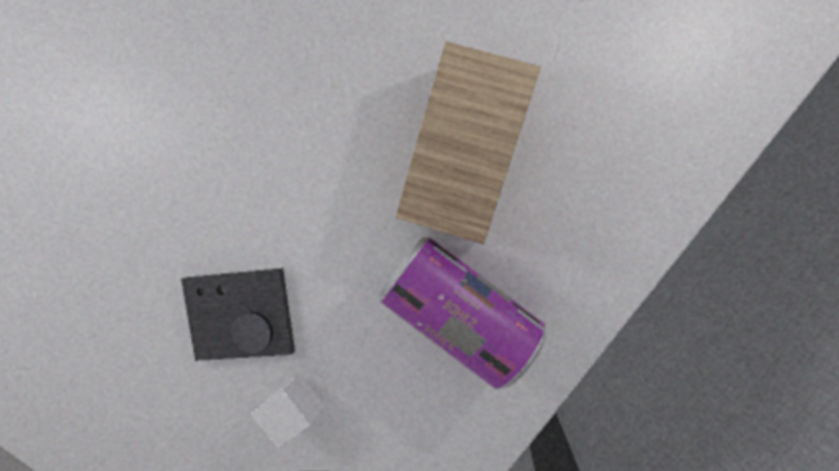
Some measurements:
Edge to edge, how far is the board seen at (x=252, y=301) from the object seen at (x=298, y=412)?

2.1 centimetres

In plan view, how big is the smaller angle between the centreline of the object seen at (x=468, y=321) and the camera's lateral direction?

36°

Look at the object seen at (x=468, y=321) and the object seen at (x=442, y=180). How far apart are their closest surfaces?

0.8 centimetres

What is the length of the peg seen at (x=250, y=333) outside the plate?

0.6 centimetres

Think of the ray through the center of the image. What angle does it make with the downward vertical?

8°

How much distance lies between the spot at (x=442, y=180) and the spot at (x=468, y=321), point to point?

10.4 centimetres

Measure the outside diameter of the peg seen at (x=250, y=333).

3.7 centimetres

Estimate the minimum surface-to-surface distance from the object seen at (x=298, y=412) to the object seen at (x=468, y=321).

11.6 centimetres

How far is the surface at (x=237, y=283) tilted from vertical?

90°

